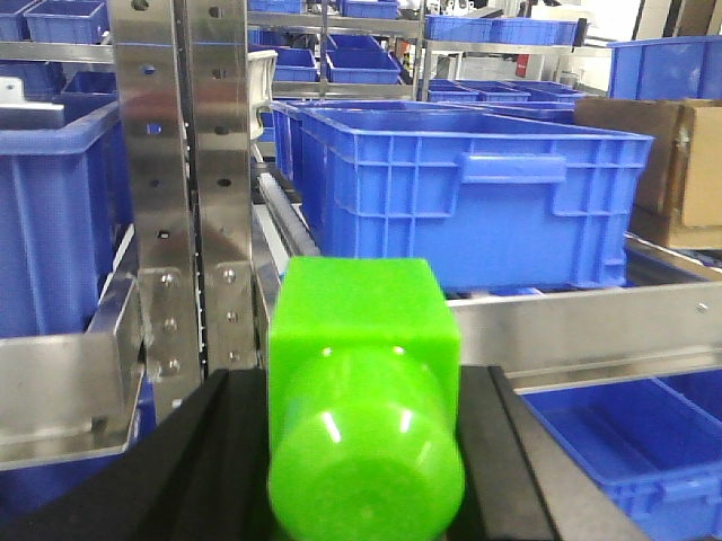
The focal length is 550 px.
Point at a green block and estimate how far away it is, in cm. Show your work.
Location: (364, 337)
Endpoints: (267, 398), (458, 398)
Apparent span = 458 − 267 = 191 px
True span ≈ 3.0 cm
Depth = focal length × true span ÷ apparent span = 550 × 3.0 ÷ 191 = 8.6 cm
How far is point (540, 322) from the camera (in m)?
0.575
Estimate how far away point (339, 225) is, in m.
0.579
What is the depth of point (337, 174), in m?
0.571
